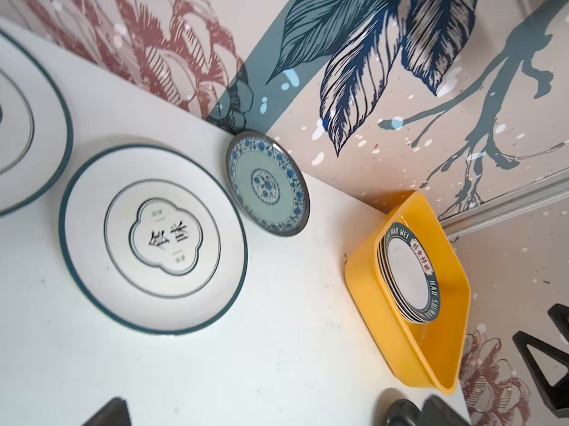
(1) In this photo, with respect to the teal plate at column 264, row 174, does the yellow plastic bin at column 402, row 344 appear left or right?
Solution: right
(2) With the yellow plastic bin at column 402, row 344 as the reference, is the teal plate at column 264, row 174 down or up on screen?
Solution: up
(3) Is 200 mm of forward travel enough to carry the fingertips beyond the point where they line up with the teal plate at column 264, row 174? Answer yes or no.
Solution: No
